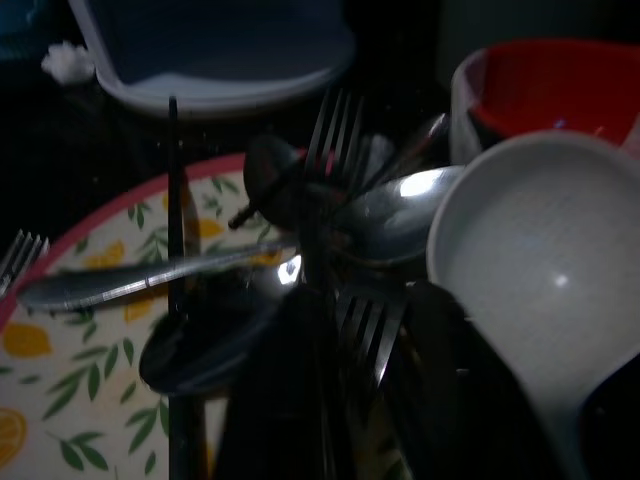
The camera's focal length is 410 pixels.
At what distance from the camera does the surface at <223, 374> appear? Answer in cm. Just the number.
13.4
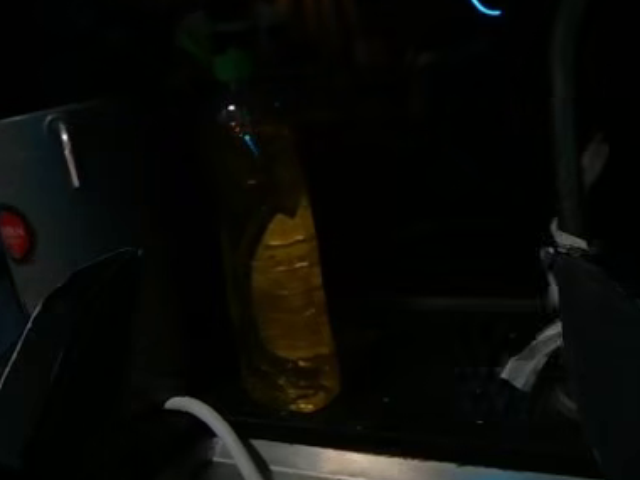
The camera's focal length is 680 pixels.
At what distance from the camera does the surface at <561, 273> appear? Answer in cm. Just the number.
10.4
